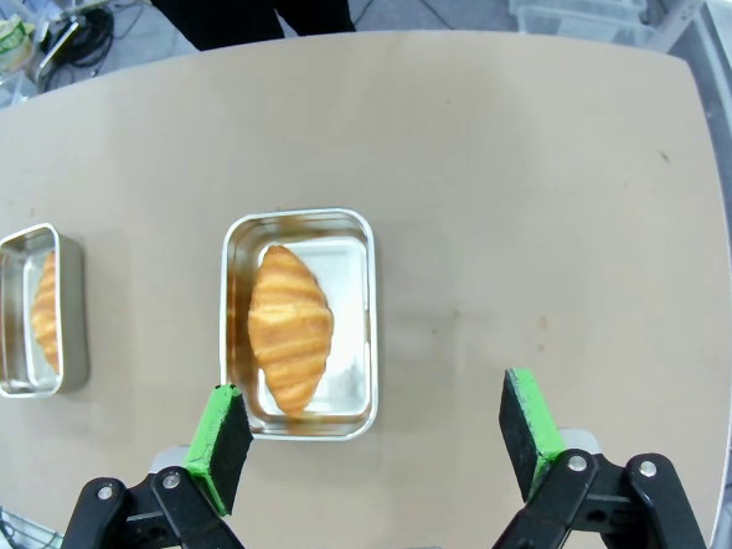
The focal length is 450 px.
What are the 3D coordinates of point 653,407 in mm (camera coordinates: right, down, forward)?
(268, 122, 351)

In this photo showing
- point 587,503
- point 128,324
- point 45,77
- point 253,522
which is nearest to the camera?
point 587,503

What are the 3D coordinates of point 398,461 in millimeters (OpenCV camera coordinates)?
(29, 164, 375)

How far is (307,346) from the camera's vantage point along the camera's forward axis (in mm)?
361

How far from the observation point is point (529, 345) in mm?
376

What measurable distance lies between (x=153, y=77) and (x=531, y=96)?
431mm

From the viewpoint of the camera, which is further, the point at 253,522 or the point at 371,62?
the point at 371,62

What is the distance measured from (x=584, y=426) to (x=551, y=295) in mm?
124

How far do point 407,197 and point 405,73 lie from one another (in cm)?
13.5

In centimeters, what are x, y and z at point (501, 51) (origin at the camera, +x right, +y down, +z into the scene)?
(14.2, -23.4, 42.1)

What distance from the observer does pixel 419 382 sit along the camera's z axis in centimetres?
38.3

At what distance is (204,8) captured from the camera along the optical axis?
56.0 cm

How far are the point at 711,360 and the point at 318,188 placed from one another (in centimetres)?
42.4

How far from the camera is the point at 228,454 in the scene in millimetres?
111

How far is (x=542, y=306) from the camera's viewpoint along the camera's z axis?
0.380 m

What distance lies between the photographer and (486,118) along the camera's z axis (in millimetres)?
412

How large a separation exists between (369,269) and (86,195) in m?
0.357

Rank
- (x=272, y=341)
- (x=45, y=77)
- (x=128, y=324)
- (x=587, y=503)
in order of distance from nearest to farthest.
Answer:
(x=587, y=503) < (x=272, y=341) < (x=128, y=324) < (x=45, y=77)

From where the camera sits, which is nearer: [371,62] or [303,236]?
[303,236]

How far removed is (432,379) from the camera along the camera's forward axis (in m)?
0.383

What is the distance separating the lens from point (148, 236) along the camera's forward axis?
1.438 feet

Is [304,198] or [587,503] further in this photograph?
[304,198]

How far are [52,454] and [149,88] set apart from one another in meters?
0.453
